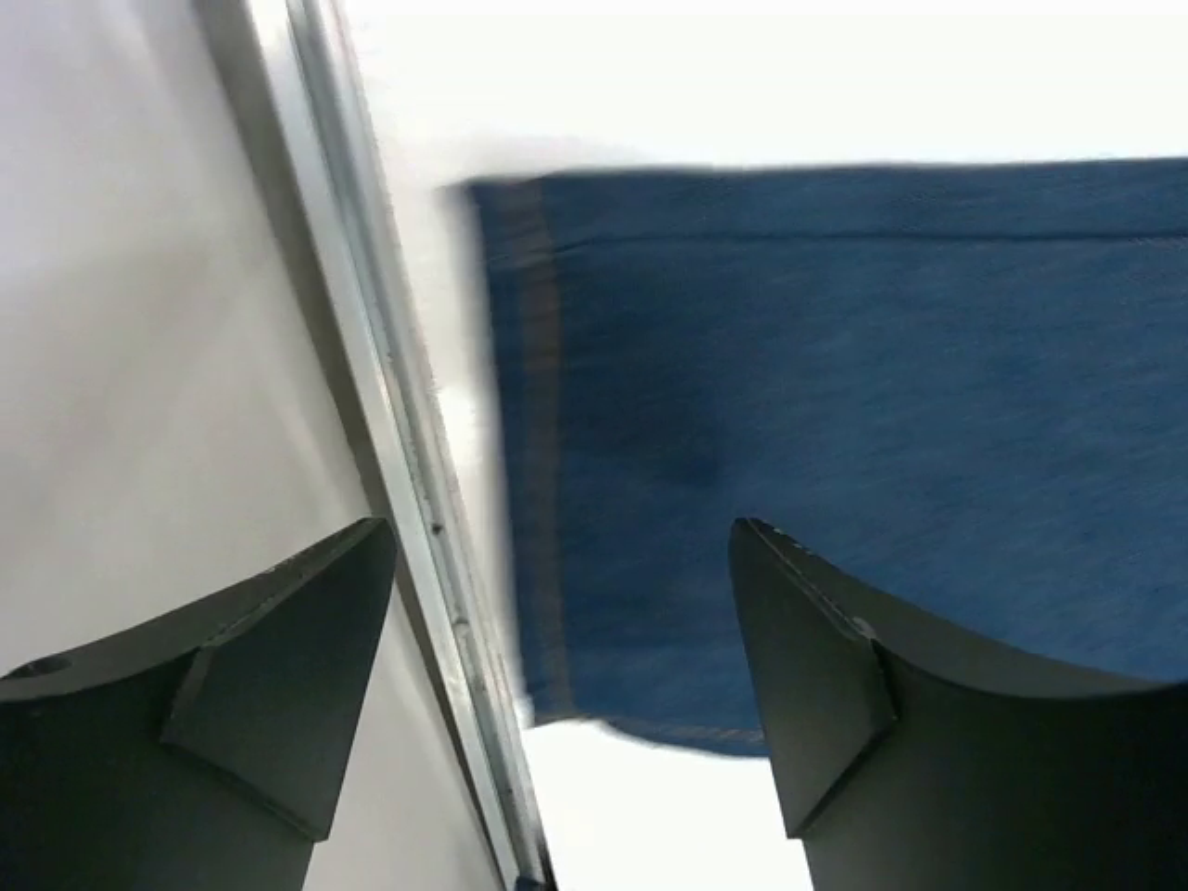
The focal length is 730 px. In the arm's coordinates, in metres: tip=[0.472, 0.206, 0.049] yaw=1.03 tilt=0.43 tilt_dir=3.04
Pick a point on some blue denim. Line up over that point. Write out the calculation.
Blue denim: at (914, 366)
Spot straight below the gripper: (587, 460)
Offset right in the image ≈ 0.071 m
Offset up in the image ≈ 0.030 m
Image right, in the arm's axes = (cos(yaw), sin(yaw)) = (cos(1.03), sin(1.03)) = (0.515, 0.857)
Image up, in the arm's axes = (-sin(yaw), cos(yaw)) = (-0.857, 0.515)
Move = offset right · image right + offset up · image up = 0.071 · (0.515, 0.857) + 0.030 · (-0.857, 0.515) = (0.011, 0.076) m
New position = tip + move = (0.472, 0.206) + (0.011, 0.076) = (0.483, 0.282) m
Distance to move = √(0.011² + 0.076²) = 0.077 m
Already lined up (within 0.02 m)? 0.077 ≥ 0.02, so no
